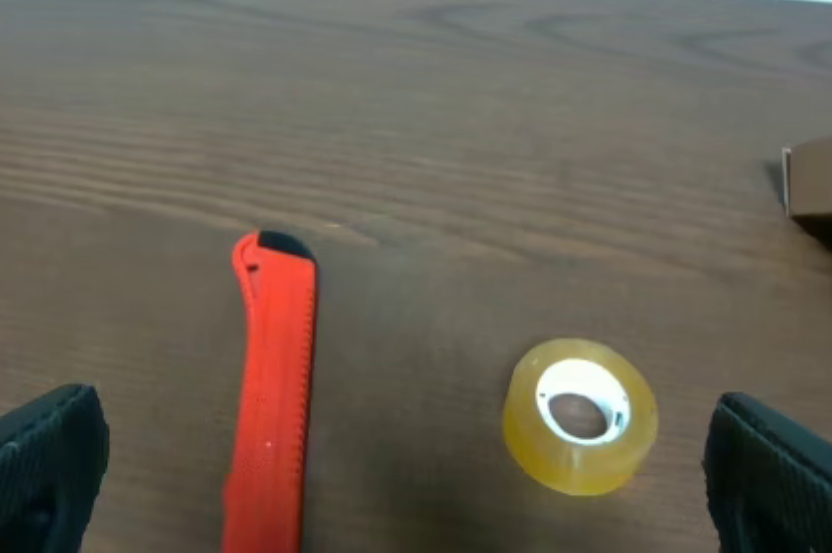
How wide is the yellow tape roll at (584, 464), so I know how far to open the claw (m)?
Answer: 0.052 metres
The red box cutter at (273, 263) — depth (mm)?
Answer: 282 millimetres
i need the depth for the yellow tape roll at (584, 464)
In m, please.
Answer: 0.223 metres
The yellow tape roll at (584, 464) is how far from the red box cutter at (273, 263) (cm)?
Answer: 14.7 centimetres
